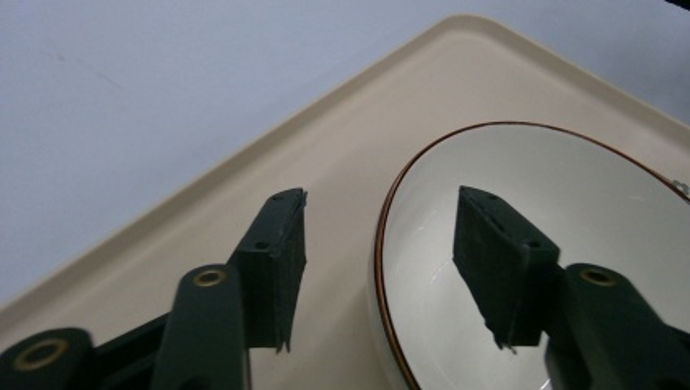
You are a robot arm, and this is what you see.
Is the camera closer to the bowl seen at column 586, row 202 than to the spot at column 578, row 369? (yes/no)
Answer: No
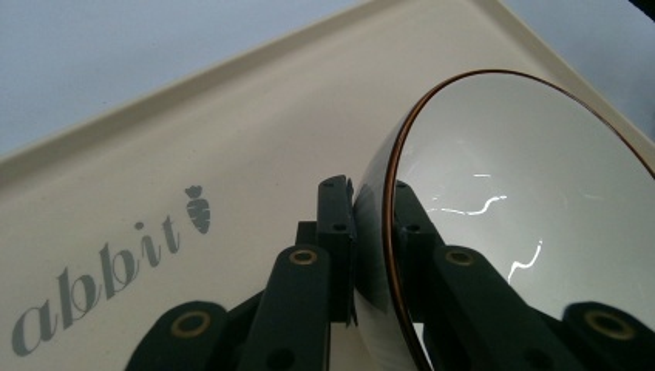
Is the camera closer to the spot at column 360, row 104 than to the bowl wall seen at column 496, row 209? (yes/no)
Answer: No
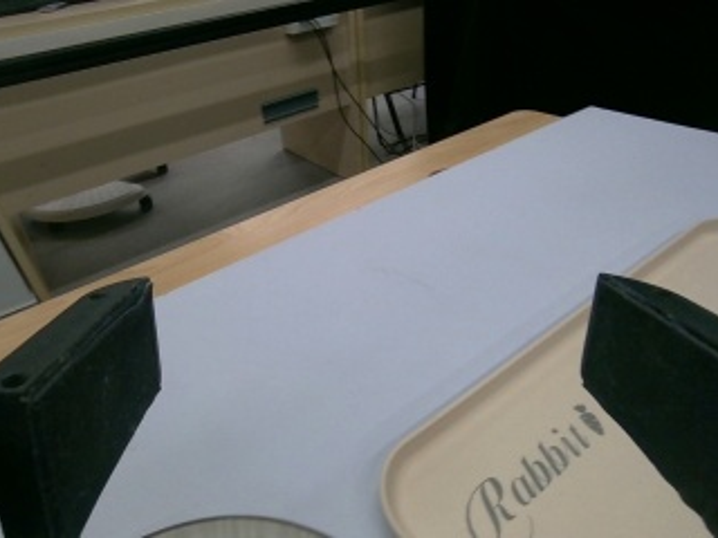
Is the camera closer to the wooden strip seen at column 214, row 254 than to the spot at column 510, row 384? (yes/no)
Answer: No
